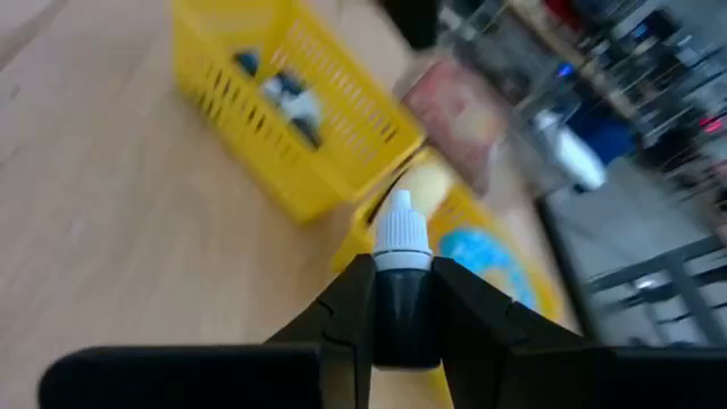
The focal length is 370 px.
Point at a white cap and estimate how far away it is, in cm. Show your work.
Location: (402, 251)
Opposite edges: (377, 230), (427, 229)
Apparent span = √((427 - 377)² + (230 - 229)²) = 50 px
True span ≈ 1.4 cm
Distance from the camera = focal length × true span / apparent span = 370 × 1.4 / 50 = 10.4 cm
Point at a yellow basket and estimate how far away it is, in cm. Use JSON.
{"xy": [314, 180], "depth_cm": 20.1}
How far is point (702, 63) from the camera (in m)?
3.87
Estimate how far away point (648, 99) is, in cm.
423.7
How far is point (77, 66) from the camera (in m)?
0.20
